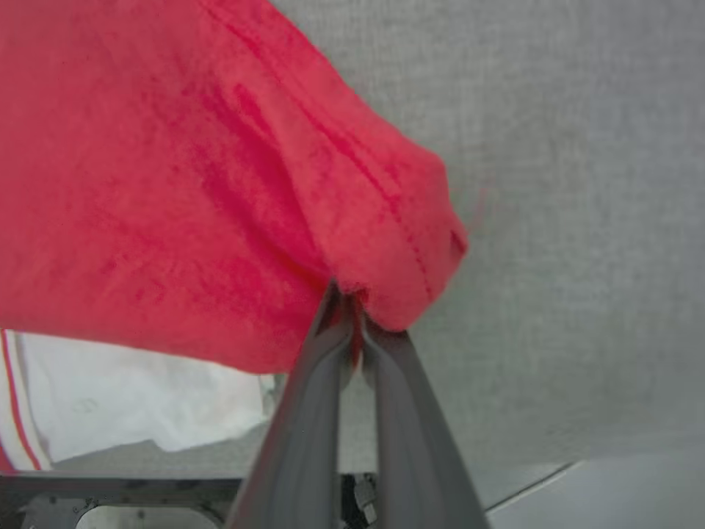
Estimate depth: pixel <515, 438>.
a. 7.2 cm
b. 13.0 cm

b. 13.0 cm

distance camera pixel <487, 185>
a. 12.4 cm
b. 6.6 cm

a. 12.4 cm

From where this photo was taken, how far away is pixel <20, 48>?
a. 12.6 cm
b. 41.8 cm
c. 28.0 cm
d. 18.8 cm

a. 12.6 cm

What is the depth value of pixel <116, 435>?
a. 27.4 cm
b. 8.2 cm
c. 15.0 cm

c. 15.0 cm

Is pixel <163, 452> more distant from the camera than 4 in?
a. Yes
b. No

a. Yes

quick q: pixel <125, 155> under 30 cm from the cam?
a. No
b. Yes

b. Yes

